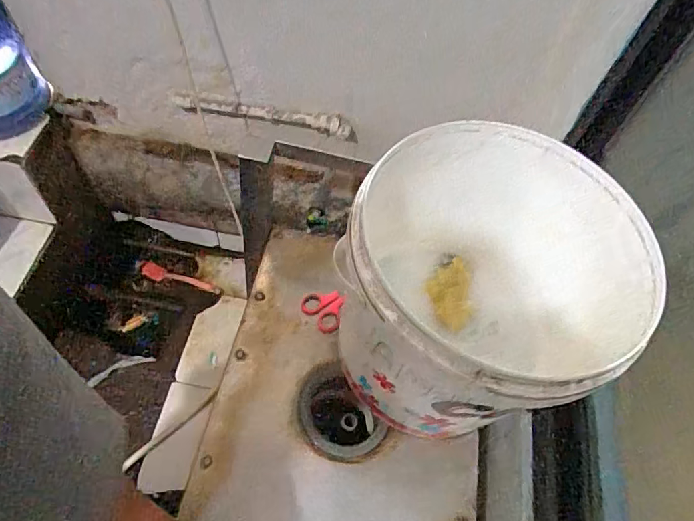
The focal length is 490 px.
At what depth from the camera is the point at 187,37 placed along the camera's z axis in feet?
3.57

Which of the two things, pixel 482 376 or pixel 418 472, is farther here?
pixel 418 472

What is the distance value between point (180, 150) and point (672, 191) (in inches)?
41.53

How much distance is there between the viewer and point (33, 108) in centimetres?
116.4

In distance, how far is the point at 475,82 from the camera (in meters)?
1.01

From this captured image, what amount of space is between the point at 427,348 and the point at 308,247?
418mm

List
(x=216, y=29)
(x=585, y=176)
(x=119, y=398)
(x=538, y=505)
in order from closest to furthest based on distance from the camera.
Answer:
1. (x=585, y=176)
2. (x=538, y=505)
3. (x=216, y=29)
4. (x=119, y=398)

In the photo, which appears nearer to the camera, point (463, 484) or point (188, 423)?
point (463, 484)

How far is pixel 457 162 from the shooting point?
0.65m

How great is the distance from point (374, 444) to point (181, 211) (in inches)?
40.29

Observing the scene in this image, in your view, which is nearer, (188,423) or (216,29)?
(216,29)

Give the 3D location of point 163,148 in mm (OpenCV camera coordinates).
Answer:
(-474, -289, 1243)

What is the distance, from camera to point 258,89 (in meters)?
1.19

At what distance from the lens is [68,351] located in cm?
151.9

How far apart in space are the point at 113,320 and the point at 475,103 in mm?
1281

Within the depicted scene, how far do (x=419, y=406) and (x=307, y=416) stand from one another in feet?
0.60

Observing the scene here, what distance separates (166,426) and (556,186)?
1.19 meters

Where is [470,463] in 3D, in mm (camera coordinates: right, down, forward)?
(171, 280, 689)

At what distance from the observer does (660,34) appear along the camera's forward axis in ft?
2.07

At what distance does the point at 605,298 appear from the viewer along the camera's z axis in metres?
0.58

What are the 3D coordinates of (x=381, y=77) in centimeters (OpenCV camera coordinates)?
(6.7, -35.8, 95.0)

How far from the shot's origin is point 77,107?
1.19 m

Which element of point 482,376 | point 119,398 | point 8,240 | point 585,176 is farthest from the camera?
point 119,398
